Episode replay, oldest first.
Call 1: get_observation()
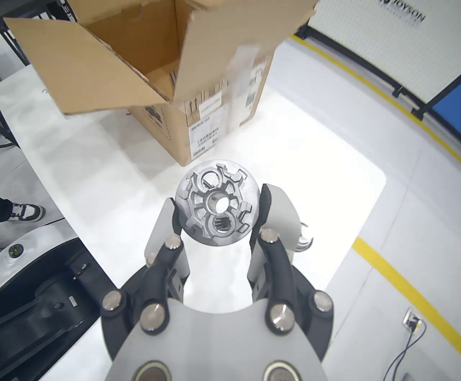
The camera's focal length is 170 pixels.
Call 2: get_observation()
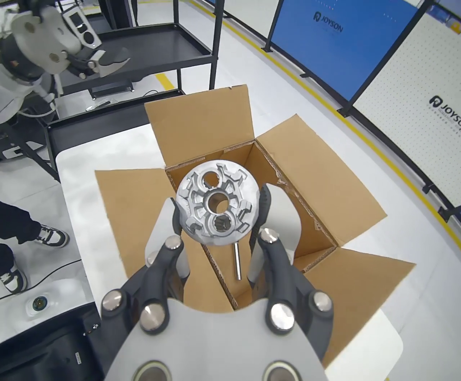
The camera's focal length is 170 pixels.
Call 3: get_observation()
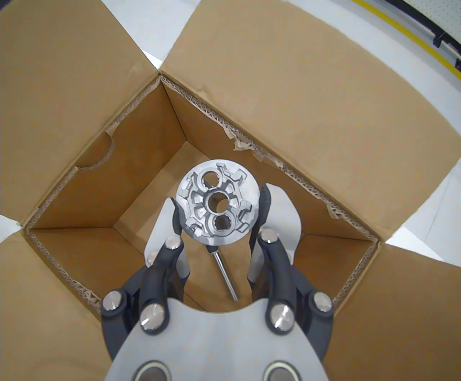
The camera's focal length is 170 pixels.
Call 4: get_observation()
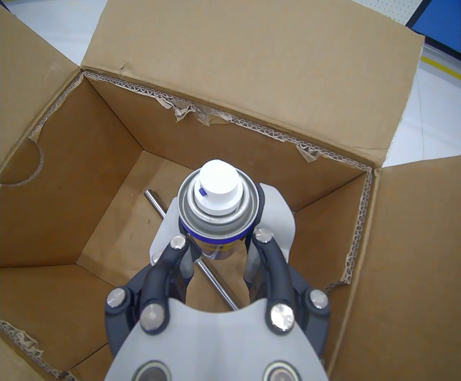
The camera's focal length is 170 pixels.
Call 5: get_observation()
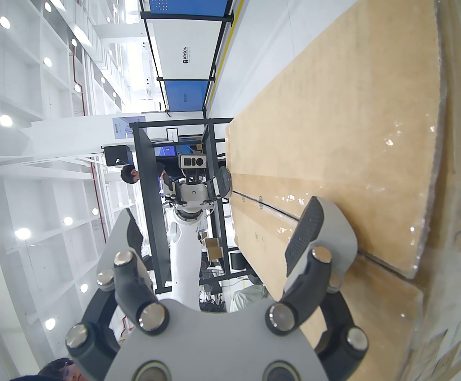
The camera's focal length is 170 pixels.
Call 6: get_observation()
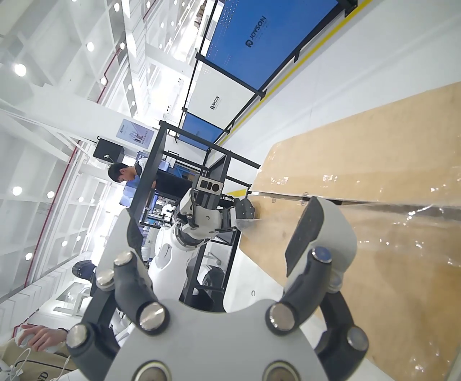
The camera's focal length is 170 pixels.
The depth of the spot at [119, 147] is 3209 millimeters.
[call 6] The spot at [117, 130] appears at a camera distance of 3251 millimeters.
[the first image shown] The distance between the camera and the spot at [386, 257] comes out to 1009 millimeters.
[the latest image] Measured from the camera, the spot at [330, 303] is 75 millimeters away.
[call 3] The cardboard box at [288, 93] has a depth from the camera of 161 millimeters.
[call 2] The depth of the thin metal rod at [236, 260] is 424 millimeters.
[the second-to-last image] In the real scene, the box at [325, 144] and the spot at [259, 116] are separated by 100 millimeters, point to point.
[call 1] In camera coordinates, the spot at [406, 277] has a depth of 975 millimeters.
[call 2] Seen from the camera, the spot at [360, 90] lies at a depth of 1720 millimeters.
